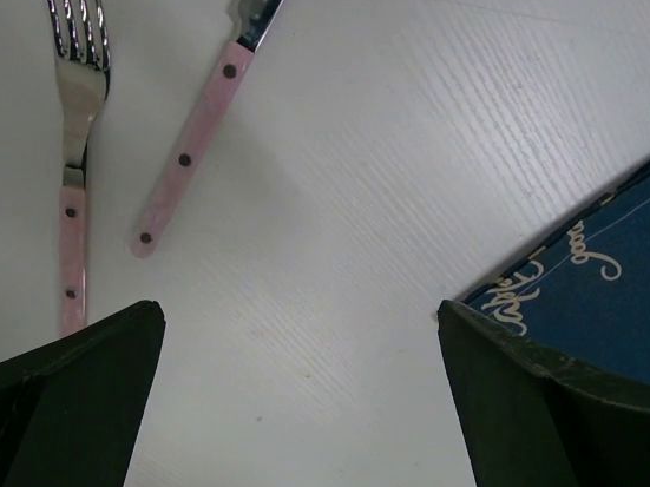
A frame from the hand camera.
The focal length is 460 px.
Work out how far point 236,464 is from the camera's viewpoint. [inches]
11.8 in
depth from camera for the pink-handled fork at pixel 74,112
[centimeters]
21.4 cm
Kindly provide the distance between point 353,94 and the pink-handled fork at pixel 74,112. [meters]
0.130 m
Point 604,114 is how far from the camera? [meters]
0.228 m
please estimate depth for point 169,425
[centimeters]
28.3 cm
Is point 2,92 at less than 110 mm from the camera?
no
